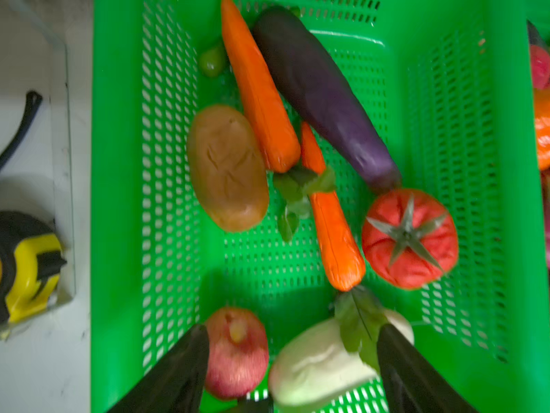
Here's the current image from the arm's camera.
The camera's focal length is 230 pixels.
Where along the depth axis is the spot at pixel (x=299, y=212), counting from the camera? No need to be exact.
About 19 centimetres.
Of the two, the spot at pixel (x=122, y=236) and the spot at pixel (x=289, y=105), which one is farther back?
The spot at pixel (x=289, y=105).
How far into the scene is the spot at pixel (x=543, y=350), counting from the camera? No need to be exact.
About 13 centimetres.
